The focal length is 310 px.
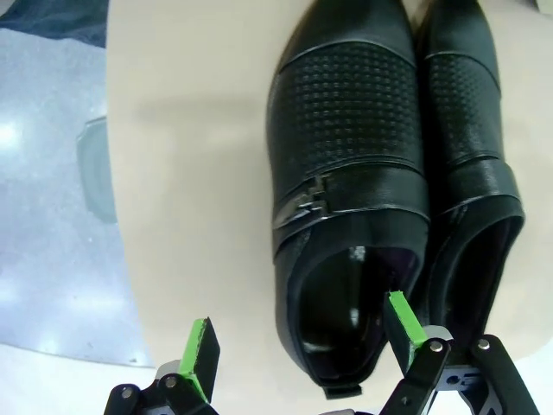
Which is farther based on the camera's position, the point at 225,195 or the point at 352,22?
the point at 225,195

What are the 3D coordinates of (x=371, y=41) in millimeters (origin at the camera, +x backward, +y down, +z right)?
(-156, -98, 53)

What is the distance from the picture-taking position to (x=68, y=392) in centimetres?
145.5

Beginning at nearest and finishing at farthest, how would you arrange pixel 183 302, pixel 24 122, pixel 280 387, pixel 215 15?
pixel 215 15 → pixel 183 302 → pixel 280 387 → pixel 24 122

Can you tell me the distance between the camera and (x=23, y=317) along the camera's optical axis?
1.26 metres

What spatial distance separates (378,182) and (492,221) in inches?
2.73

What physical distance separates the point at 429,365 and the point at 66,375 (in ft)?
6.88

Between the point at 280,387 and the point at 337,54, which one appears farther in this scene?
the point at 280,387

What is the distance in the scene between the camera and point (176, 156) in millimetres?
210

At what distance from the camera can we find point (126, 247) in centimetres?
22.7

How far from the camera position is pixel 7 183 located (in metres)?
1.03

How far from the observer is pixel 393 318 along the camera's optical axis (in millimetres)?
122

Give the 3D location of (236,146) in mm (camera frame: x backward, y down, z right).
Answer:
(-212, -46, -29)

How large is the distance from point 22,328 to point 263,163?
195.2 cm

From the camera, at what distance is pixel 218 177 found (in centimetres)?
21.8

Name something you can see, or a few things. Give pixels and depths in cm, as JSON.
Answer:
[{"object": "brown table", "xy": [191, 173], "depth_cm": 21.5}, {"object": "small metal buckle", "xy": [302, 201], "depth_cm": 15.5}]

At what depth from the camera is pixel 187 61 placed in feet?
0.62

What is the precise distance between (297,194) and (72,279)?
1.46 m
